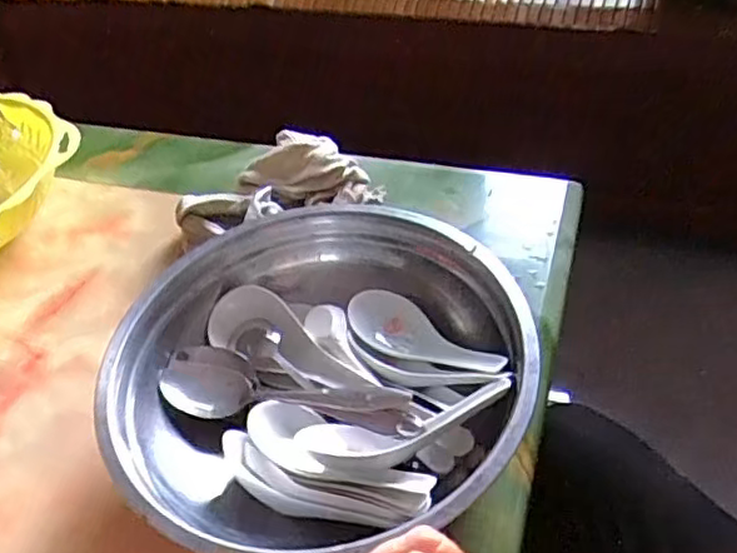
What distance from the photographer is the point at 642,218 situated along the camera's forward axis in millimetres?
1096

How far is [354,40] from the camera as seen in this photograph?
42.50 inches

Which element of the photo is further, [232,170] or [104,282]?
[232,170]

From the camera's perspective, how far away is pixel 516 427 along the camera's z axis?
381 millimetres

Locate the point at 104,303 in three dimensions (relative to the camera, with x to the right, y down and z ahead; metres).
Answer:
(-0.215, 0.022, 0.577)

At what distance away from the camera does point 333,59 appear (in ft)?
3.740

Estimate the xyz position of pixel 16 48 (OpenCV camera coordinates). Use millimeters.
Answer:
(-653, -424, 1306)

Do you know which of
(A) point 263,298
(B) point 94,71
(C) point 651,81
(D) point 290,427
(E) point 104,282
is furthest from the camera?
(B) point 94,71

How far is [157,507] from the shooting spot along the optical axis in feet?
1.233

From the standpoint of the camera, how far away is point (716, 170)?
1.066 meters

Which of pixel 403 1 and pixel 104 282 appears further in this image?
pixel 403 1

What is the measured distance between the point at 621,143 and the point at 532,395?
773mm

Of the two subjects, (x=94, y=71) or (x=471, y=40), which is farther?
(x=94, y=71)

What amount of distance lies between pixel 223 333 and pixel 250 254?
0.060 metres

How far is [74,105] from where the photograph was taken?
142.8 centimetres

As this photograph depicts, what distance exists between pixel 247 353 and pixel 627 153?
79.3 centimetres

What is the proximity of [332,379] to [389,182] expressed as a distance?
236 millimetres

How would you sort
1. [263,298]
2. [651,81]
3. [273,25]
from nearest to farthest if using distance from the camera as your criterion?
[263,298] → [651,81] → [273,25]

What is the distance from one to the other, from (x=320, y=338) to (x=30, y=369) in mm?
231

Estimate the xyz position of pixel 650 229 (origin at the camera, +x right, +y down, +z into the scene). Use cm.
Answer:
(43.8, -7.3, 109.8)

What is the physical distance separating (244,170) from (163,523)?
1.179 feet

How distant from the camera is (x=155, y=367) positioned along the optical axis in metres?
0.476

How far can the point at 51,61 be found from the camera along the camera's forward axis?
4.324 feet
